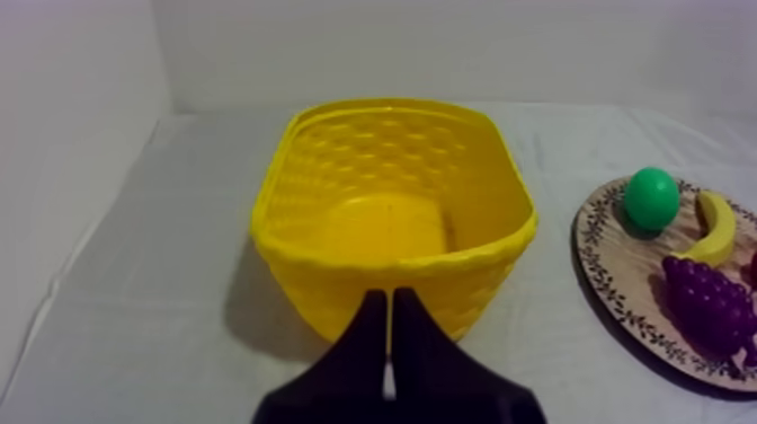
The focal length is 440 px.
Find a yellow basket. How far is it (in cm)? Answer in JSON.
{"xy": [395, 206], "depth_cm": 46.6}
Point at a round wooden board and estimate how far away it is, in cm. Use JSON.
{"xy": [621, 254], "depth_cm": 39.2}
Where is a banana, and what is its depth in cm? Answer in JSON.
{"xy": [711, 249], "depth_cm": 35.1}
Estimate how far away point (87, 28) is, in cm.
41.1
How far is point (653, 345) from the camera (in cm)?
29.6
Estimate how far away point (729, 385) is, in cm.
25.1
